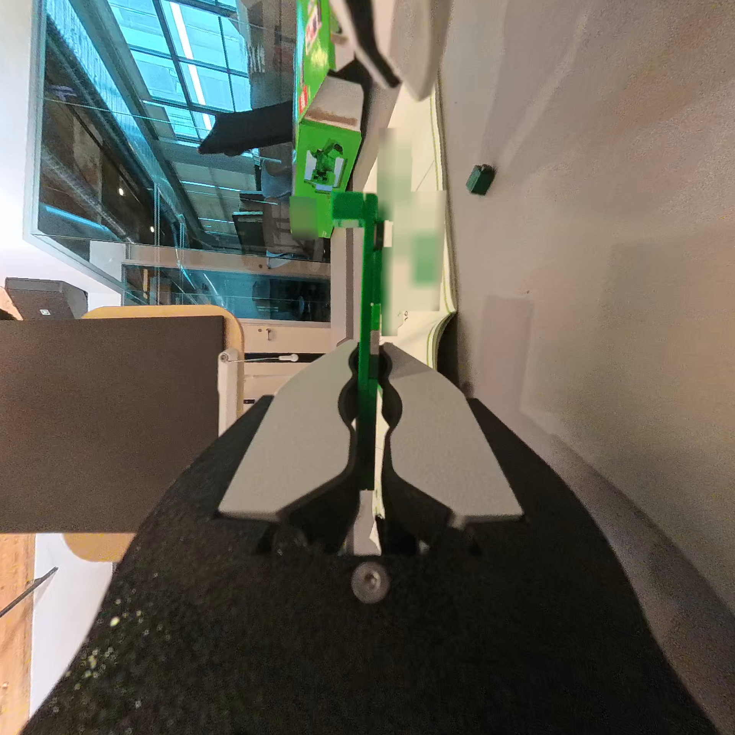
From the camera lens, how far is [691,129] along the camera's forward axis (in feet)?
0.25

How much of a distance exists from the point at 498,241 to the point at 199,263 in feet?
13.59

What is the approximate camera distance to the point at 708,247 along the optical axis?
0.241ft

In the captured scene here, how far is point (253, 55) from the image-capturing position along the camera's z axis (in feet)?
10.83

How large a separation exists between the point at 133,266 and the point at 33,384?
12.985 ft

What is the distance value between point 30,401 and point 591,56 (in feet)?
2.08

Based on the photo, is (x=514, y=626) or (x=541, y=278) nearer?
(x=514, y=626)

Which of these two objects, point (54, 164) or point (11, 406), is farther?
point (54, 164)

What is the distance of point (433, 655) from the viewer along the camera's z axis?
4.2 centimetres

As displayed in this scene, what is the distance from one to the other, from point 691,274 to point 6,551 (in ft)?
15.88

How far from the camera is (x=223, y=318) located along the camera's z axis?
420 millimetres

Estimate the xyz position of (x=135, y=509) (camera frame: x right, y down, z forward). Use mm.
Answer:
(-306, 187, 406)

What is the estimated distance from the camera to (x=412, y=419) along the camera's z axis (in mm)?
87

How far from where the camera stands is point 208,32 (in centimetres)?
373.3

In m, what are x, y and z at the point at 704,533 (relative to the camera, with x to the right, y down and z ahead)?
(0.081, 0.040, 0.074)

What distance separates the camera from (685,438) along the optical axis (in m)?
0.08

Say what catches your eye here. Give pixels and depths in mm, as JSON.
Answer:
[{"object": "green plate", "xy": [366, 397], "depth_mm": 102}, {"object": "loose dark green brick", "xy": [480, 180], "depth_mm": 146}, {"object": "green set box", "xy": [326, 159], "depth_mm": 399}]

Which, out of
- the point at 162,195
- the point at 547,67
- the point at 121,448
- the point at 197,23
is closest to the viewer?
the point at 547,67
